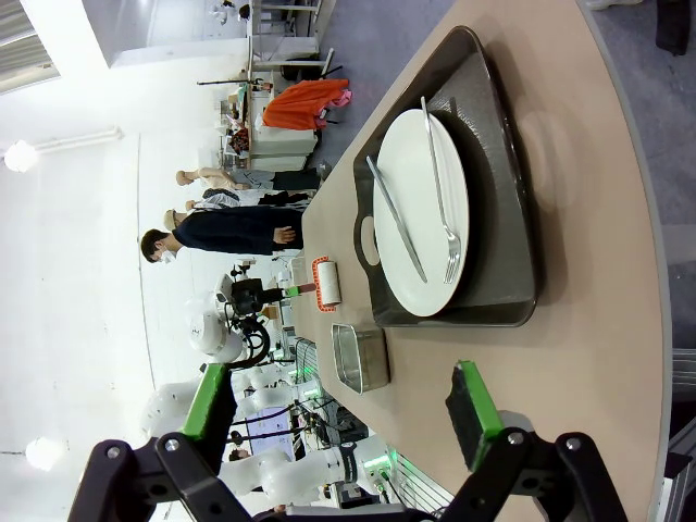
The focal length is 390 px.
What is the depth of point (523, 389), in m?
0.344
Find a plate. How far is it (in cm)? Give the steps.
Position in the image: (421, 212)
Opposite edges: (416, 109), (425, 315)
Size in the image = √((425 − 416)² + (315 − 109)²) = 206 px
Real size ≈ 25.6 cm
Distance from the camera = focal length × real size ÷ size in the image = 390 × 25.6 ÷ 206 = 48.5 cm
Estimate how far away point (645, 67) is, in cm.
78.5
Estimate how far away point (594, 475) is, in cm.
7.4
